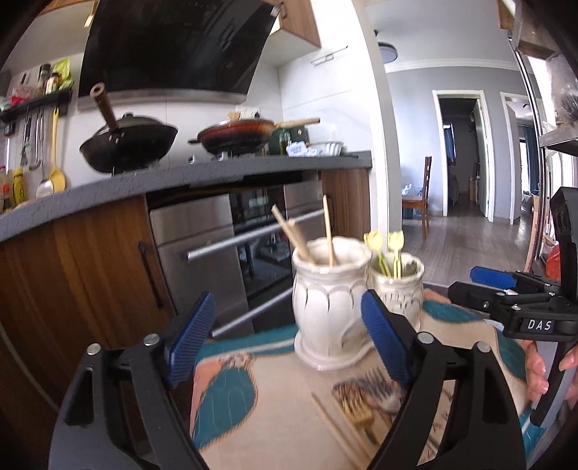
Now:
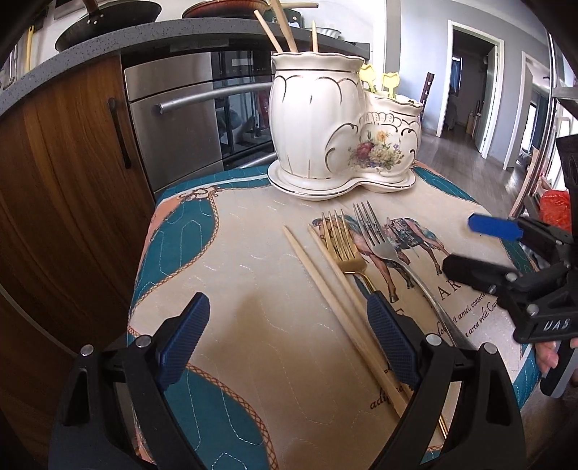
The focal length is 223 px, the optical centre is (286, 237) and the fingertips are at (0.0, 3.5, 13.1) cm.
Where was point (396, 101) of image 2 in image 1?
[399, 281]
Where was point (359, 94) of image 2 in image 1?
[368, 284]
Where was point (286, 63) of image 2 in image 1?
[306, 273]
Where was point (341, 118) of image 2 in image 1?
[353, 317]
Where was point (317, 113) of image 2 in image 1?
[334, 319]
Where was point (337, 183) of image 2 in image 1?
[352, 354]
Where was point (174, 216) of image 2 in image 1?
[218, 381]
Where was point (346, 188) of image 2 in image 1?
[359, 356]
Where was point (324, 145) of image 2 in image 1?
[340, 338]
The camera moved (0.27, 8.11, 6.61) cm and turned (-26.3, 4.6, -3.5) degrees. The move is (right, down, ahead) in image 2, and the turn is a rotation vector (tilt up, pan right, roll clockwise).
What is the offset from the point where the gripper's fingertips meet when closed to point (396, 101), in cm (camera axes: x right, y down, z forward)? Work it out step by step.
In image 1: (399, 281)
Lens distortion: too large to triangulate
Estimated depth ≈ 16.5 cm
Right of the camera ≈ 10.5 cm
Down from the camera ≈ -13.0 cm
Offset = (right, down, depth) - fingertips = (10.5, -13.0, 16.5) - (0.0, 3.5, 13.1) = (10.5, -16.5, 3.4) cm
If I closed now, would that point be between the fingertips? no
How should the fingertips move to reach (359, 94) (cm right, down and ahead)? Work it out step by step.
In image 1: (368, 284)
Lens distortion: too large to triangulate
Estimated depth ≈ 16.0 cm
Right of the camera ≈ 6.5 cm
Down from the camera ≈ -12.6 cm
Offset = (right, down, depth) - fingertips = (6.5, -12.6, 16.0) - (0.0, 3.5, 13.1) = (6.5, -16.1, 2.9) cm
If I closed now, would that point be between the fingertips? no
